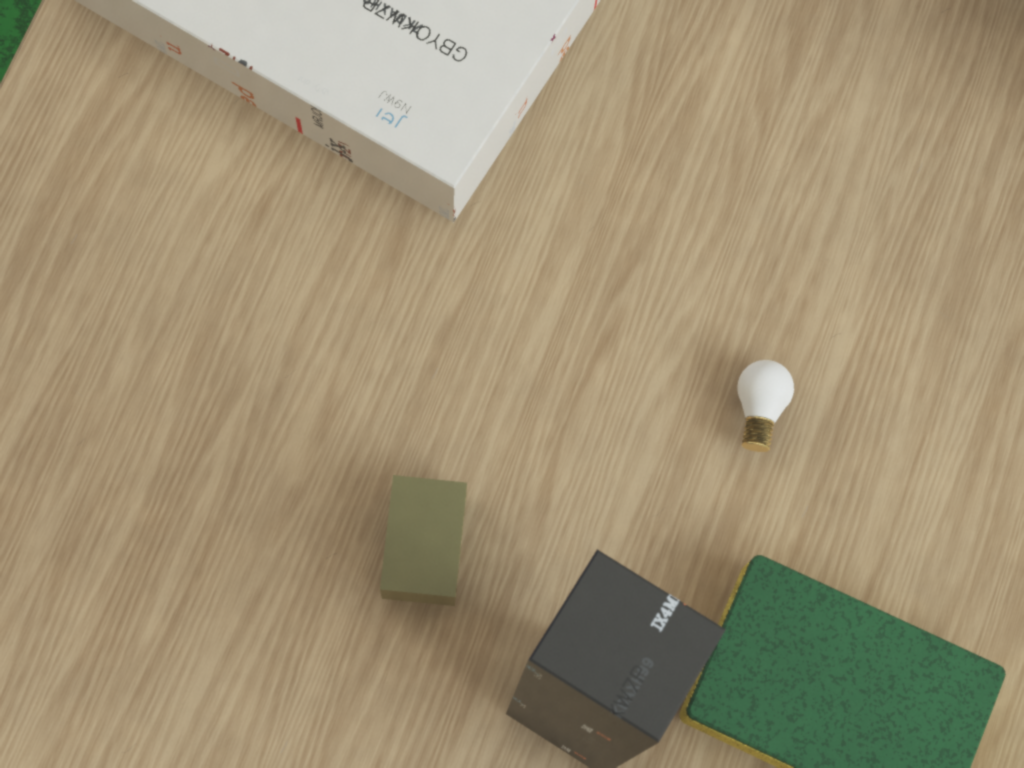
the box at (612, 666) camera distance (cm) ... 51.6
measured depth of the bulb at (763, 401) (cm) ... 71.4
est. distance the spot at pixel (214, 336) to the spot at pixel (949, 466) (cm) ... 31.0
